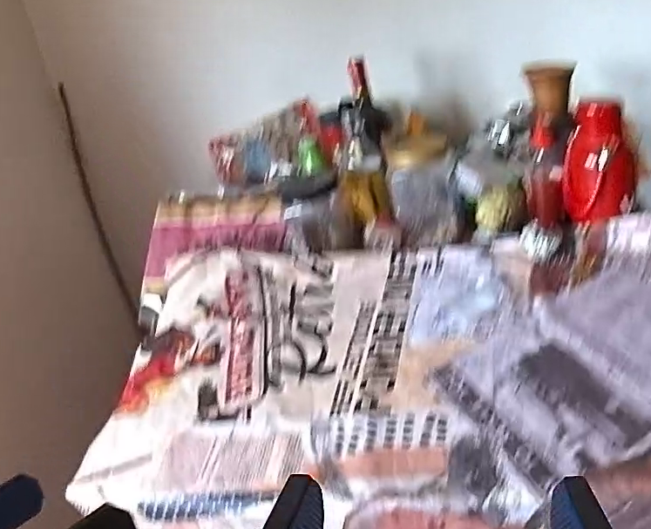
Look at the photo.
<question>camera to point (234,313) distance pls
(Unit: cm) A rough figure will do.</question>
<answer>It's 79 cm away.</answer>
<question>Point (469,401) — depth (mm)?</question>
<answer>508 mm.</answer>
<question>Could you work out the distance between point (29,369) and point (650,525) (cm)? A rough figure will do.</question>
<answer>Somewhere around 113 cm.</answer>
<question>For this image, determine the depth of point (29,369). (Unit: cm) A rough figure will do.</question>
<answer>The depth is 101 cm.</answer>
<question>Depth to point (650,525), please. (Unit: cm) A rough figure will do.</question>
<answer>Around 38 cm.</answer>
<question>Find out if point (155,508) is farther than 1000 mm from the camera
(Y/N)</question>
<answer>N</answer>
